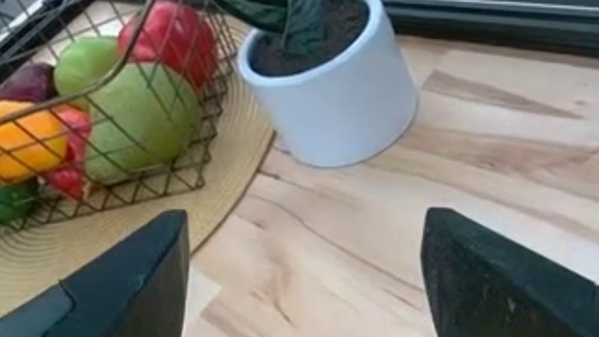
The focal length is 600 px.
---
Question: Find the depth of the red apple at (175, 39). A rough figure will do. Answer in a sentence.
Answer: The red apple at (175, 39) sits about 46 centimeters away.

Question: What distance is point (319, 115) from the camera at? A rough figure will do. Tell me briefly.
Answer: 36 centimeters.

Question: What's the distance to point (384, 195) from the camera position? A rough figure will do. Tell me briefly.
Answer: 36 centimeters.

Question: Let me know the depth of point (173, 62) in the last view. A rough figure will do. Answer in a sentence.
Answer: The camera is 46 centimeters from point (173, 62) in the last view.

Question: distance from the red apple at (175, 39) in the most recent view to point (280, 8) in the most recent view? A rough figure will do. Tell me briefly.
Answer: 16 centimeters

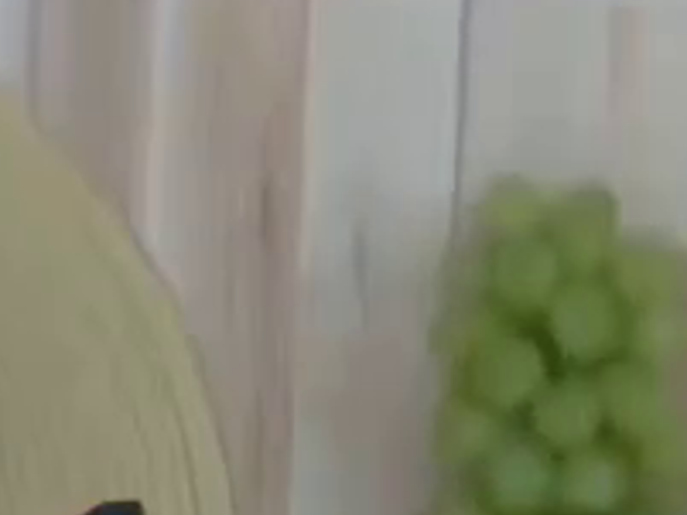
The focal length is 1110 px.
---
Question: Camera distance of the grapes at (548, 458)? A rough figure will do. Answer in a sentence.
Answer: It's about 31 centimeters away.

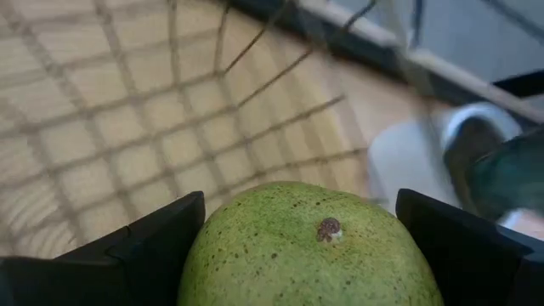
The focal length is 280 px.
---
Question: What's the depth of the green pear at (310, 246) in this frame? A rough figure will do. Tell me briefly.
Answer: Approximately 7 centimeters.

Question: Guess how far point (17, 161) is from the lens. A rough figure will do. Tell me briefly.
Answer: Close to 15 centimeters.

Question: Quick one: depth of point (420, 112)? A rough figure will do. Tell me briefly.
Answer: 27 centimeters, roughly.

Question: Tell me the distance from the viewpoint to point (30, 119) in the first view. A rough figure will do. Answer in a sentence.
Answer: That's 41 centimeters.

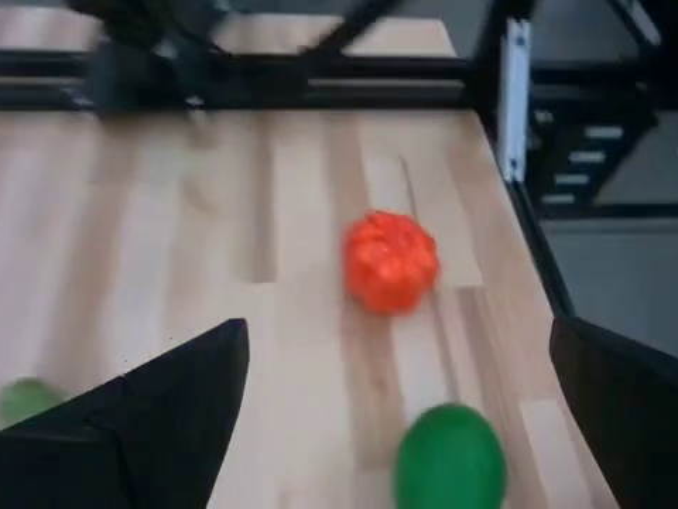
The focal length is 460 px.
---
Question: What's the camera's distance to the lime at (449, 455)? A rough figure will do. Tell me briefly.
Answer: Roughly 26 centimeters.

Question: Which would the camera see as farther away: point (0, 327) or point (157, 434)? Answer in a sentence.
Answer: Point (0, 327) is deeper.

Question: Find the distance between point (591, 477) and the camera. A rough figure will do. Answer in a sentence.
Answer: I'd estimate 31 centimeters.

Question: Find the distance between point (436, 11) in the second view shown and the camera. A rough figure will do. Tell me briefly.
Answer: 34 centimeters from the camera.

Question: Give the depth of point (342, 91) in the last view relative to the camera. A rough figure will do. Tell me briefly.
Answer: Depth: 50 centimeters.

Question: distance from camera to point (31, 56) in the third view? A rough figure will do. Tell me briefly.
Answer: Somewhere near 16 centimeters.

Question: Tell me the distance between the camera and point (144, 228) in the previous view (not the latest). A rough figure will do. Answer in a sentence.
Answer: It's roughly 7 centimeters from the lens.

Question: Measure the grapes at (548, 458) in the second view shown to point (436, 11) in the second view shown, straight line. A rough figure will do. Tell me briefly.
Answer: approx 14 centimeters

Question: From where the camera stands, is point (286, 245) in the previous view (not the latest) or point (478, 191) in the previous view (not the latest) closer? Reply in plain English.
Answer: Point (286, 245) in the previous view (not the latest), by the look of it.

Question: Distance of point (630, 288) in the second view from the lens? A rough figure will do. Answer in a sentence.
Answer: I'd say 32 centimeters.

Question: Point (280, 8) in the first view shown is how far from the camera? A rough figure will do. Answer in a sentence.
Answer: I'd estimate 33 centimeters.

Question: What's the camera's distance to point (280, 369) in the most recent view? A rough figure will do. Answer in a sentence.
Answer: I'd estimate 34 centimeters.

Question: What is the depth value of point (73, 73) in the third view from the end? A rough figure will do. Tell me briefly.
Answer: Maybe 33 centimeters.

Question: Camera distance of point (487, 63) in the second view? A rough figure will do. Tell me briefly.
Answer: Estimated at 34 centimeters.

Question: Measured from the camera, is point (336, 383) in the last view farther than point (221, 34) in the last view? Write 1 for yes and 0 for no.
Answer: 0

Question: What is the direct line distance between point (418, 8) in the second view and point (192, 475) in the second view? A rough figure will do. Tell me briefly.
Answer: roughly 15 centimeters

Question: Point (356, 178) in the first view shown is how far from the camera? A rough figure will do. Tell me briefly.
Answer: Approximately 38 centimeters.

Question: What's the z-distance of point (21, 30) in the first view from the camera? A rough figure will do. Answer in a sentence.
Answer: That's 80 centimeters.

